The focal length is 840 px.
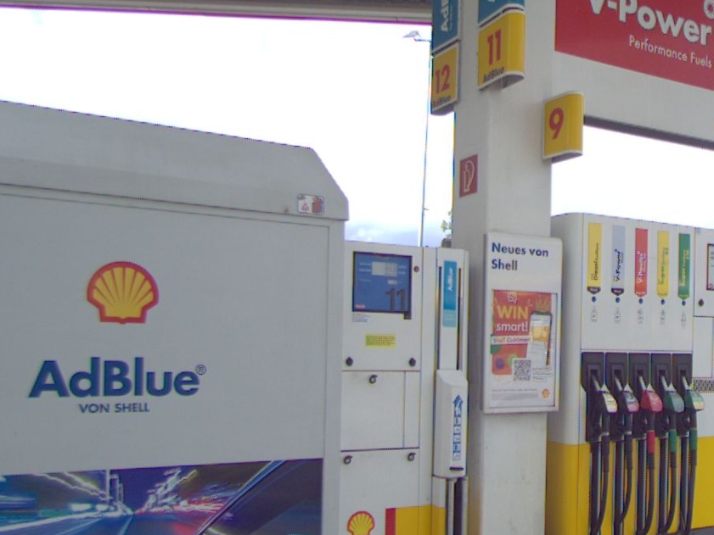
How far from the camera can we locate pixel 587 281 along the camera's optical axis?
4317 millimetres

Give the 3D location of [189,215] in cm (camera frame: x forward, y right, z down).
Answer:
(349, -63, -19)

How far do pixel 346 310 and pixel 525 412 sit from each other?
1.09 meters

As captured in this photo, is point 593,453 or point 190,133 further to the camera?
point 593,453

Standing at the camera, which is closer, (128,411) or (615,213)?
(128,411)

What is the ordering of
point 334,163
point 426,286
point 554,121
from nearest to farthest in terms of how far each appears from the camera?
point 334,163
point 426,286
point 554,121

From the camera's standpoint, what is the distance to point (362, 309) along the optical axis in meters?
3.93

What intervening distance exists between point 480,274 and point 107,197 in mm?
1702

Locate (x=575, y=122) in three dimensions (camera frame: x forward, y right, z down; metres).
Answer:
(4.23, 1.12, -0.72)

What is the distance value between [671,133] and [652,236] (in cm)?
76

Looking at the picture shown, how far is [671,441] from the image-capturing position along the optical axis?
14.7 ft

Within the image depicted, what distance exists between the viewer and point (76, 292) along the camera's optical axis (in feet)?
10.9

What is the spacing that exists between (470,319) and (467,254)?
32cm

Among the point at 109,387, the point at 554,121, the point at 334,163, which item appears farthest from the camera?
the point at 554,121

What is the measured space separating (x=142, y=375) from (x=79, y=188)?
69cm

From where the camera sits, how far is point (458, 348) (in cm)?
410

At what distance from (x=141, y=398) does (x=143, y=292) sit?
1.27ft

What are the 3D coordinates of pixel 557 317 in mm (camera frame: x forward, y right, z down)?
(4336, 1059, 250)

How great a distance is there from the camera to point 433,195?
160 inches

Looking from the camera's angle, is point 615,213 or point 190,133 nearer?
point 190,133

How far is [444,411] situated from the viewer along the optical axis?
3897mm

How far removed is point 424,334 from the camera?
13.1 feet

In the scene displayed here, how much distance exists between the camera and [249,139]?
144 inches
